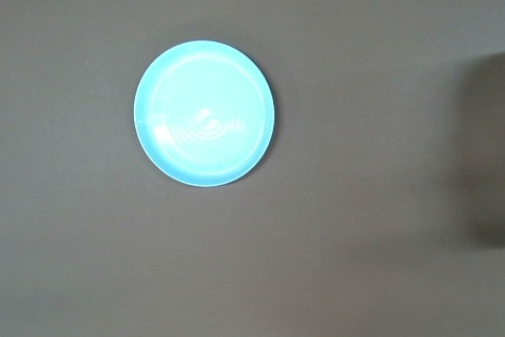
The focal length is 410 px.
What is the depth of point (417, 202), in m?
0.564
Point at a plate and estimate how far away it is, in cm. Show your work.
Pixel: (204, 102)
Edges: (204, 40), (204, 186)
Apparent span = 186 − 40 = 146 px
Actual span ≈ 18.6 cm
Distance = focal length × actual span / apparent span = 410 × 18.6 / 146 = 52.2 cm
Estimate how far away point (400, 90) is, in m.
0.540
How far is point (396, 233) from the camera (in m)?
0.572
